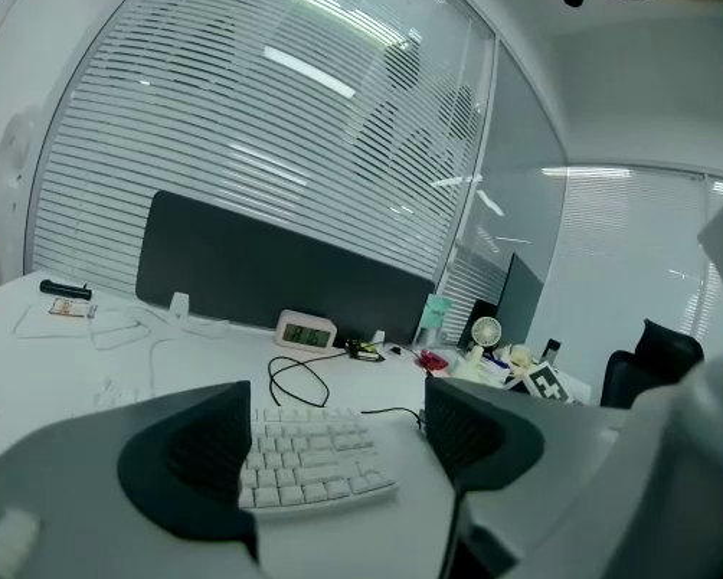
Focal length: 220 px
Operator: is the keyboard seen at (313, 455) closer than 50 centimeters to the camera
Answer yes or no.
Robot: yes
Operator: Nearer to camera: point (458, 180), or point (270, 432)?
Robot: point (270, 432)
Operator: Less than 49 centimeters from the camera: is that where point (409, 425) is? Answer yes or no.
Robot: yes
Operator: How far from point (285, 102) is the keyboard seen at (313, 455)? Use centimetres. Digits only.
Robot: 68.8
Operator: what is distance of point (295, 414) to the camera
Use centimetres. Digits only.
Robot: 26.0
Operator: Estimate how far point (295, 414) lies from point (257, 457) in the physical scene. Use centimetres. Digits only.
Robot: 7.7
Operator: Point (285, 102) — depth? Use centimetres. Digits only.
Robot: 40.5
